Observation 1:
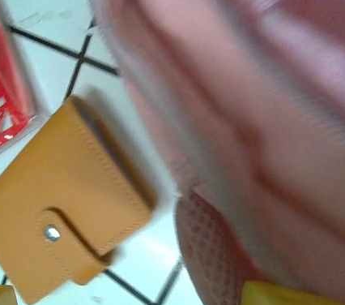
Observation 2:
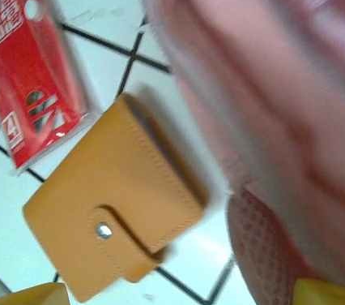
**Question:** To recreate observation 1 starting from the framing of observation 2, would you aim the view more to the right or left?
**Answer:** right

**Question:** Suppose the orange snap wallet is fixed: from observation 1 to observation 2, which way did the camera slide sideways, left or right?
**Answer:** left

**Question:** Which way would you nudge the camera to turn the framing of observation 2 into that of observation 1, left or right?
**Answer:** right

